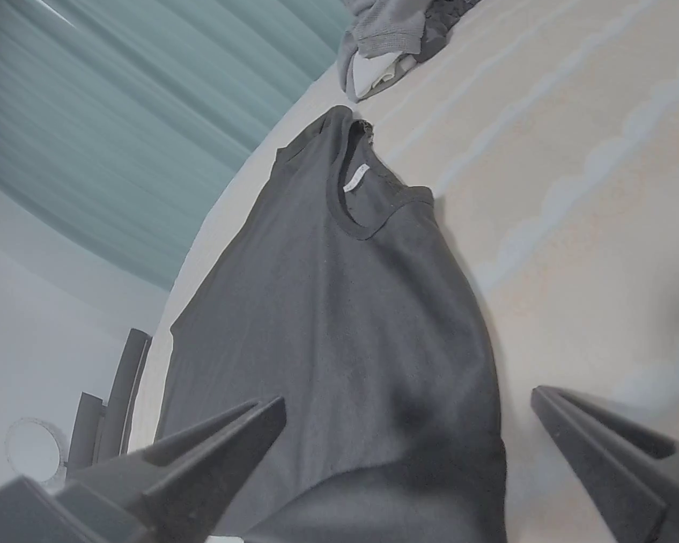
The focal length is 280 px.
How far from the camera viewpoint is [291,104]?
1447 millimetres

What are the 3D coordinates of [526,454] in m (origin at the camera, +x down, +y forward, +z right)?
(0.063, 0.069, 0.059)

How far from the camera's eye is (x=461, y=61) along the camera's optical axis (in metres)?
0.216

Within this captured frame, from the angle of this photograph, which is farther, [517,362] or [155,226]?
[155,226]

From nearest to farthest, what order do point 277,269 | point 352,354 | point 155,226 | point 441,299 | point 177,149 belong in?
point 441,299 → point 352,354 → point 277,269 → point 177,149 → point 155,226

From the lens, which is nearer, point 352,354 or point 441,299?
point 441,299

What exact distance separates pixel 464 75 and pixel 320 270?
0.214 m

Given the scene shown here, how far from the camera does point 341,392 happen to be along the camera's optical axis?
0.143m

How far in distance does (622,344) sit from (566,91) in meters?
0.147

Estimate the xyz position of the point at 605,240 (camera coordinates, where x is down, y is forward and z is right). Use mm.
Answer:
(-11, 72, 97)

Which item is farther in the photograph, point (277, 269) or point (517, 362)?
point (277, 269)

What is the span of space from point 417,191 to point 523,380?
0.388 feet

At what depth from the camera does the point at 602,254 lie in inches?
2.84

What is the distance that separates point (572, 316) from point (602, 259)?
25mm

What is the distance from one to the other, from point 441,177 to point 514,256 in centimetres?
8.4

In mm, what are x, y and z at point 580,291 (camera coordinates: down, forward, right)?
(8, 75, 84)

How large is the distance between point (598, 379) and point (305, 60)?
5.590 ft

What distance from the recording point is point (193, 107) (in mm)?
1435

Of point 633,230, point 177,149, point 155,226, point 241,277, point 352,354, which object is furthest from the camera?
point 155,226

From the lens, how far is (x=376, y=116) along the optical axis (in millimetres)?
296

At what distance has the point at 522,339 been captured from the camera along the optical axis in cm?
8.8

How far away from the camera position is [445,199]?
15.4cm

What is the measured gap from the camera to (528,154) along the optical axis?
116mm
